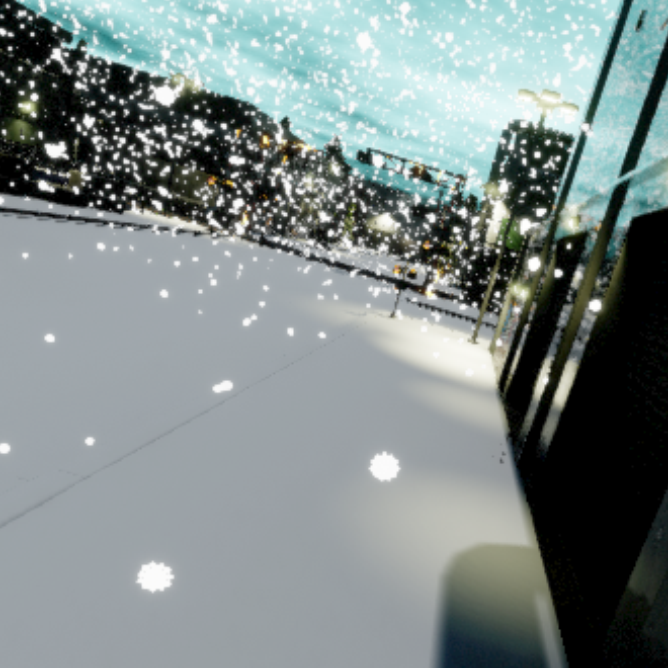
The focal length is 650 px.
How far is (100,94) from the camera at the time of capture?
6620 centimetres

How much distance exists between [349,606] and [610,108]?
45.0ft

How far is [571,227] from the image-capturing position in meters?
14.5

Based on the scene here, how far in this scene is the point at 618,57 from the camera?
1651 cm

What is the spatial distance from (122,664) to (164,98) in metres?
5.20

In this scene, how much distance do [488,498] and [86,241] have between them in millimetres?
23245

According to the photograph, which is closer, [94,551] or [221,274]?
[94,551]

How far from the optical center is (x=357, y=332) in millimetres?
21793

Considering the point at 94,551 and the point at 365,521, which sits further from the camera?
the point at 365,521

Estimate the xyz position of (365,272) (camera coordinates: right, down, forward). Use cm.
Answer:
(293, -476, 5595)

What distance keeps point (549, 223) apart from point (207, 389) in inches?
449

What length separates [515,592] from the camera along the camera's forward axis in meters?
6.34

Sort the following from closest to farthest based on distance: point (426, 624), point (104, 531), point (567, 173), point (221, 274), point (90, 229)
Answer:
point (426, 624) → point (104, 531) → point (567, 173) → point (221, 274) → point (90, 229)

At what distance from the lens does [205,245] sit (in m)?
42.1

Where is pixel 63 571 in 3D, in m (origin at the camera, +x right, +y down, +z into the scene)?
(-2.08, 1.88, 5.12)

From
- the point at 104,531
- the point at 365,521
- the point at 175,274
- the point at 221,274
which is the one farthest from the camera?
the point at 221,274

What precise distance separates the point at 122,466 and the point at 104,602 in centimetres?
261

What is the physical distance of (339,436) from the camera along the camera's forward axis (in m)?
10.3

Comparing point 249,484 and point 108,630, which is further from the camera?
point 249,484

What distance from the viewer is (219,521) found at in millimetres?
6512

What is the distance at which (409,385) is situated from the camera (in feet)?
51.2

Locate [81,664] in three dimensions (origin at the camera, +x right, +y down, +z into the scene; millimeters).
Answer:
(-1613, 2146, 4117)

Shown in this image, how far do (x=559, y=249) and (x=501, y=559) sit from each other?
11808 mm
